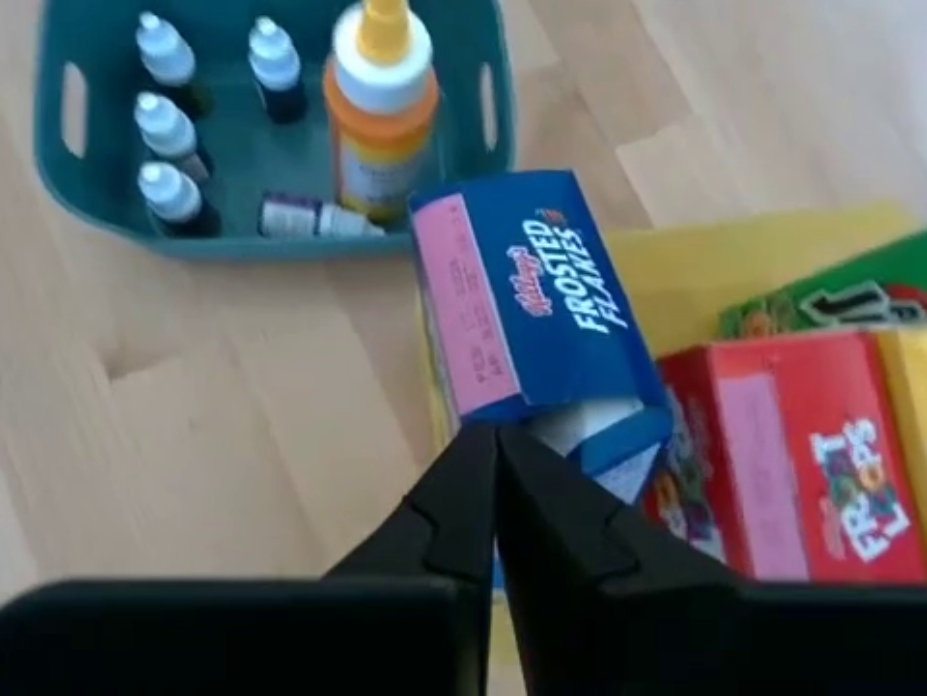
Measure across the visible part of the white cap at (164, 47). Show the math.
Real size ≈ 1.8 cm
Edges: (143, 64), (181, 35)
Size in pixels = √((181 − 143)² + (64 − 35)²) = 48 px
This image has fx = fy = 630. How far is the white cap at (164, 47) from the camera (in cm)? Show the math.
Distance from the camera = focal length × real size / size in pixels = 630 × 1.8 / 48 = 23.6 cm
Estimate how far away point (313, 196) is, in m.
0.260
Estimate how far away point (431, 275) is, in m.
0.133
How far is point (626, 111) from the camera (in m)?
0.289
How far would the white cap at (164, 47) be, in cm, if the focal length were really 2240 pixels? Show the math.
Distance from the camera = focal length × real size / size in pixels = 2240 × 1.8 / 48 = 84.0 cm
